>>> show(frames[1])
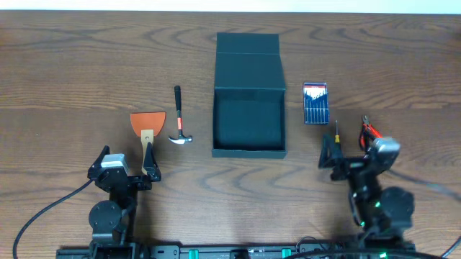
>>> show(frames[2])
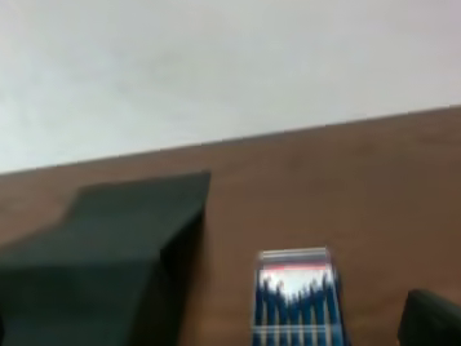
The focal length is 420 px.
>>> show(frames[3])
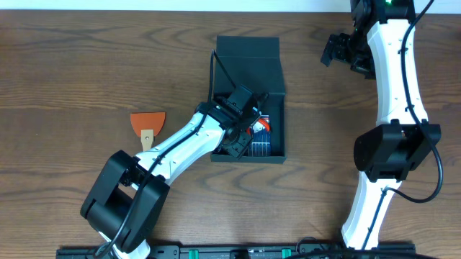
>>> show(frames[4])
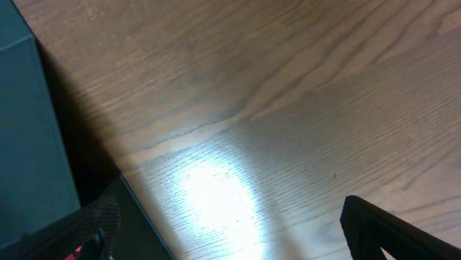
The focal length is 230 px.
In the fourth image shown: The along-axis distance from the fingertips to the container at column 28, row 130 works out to 12 cm.
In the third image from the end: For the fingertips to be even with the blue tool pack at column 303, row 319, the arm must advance 19 cm.
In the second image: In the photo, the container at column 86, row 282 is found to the left of the gripper.
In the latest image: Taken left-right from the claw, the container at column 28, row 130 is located 19 cm left.
